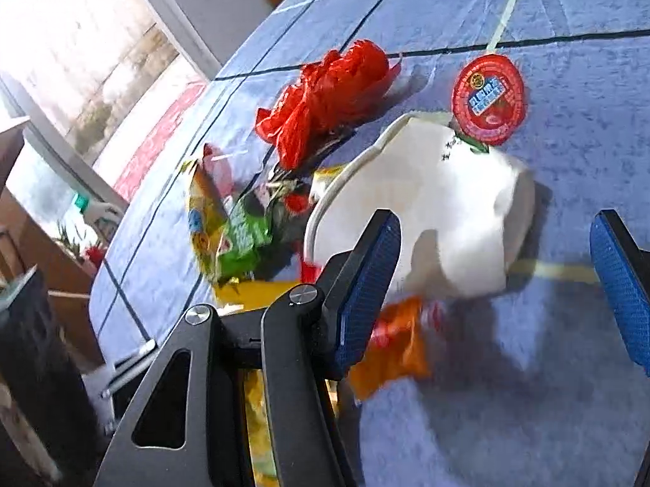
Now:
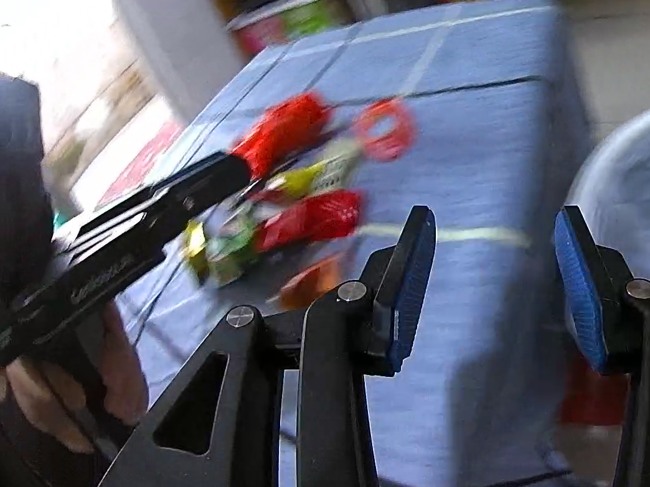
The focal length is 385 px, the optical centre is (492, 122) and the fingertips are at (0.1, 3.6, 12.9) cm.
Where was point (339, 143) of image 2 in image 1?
[411, 115]
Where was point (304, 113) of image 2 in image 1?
[356, 70]
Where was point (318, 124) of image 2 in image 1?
[378, 86]
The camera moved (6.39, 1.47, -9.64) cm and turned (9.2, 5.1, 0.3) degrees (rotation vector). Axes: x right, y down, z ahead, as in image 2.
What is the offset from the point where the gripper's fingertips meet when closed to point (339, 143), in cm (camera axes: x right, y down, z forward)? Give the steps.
Same point in image 1: (411, 115)
Lens distortion: small
Corrected for the turn = (411, 115) rotated by (-9.2, -5.1, -0.3) degrees = (373, 178)
Shift in y = 178 - 143 = 35 px
Pixels from centre = 178 - 122 = 56 px
Depth = (focal length · move down - pixels from centre · move ahead) / shift = (385 · 1.47 - 56 · (-9.64)) / 35 = (565.95 - (-539.84)) / 35 = 1105.79 / 35 = 31.6 cm
Right of the camera ≈ -13.4 cm
Down from the camera ≈ 1.9 cm
Offset = (right, down, depth) - fingertips = (-13.4, 1.9, 31.6) - (0.1, 3.6, 12.9) = (-13.5, -1.7, 18.7) cm
Would the fingertips close on that exact spot? no
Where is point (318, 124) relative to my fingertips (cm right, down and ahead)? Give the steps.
Same point in image 1: (378, 86)
Lens distortion: small
Corrected for the turn = (378, 86) rotated by (-9.2, -5.1, -0.3) degrees = (340, 149)
Shift in y = 149 - 124 = 25 px
Pixels from centre = 149 - 122 = 27 px
Depth = (focal length · move down - pixels from centre · move ahead) / shift = (385 · 1.47 - 27 · (-9.64)) / 25 = (565.95 - (-260.28)) / 25 = 826.23 / 25 = 33.0 cm
Right of the camera ≈ -16.1 cm
Down from the camera ≈ 0.2 cm
Offset = (right, down, depth) - fingertips = (-16.1, 0.2, 33.0) - (0.1, 3.6, 12.9) = (-16.2, -3.4, 20.1) cm
Would the fingertips close on that exact spot? no
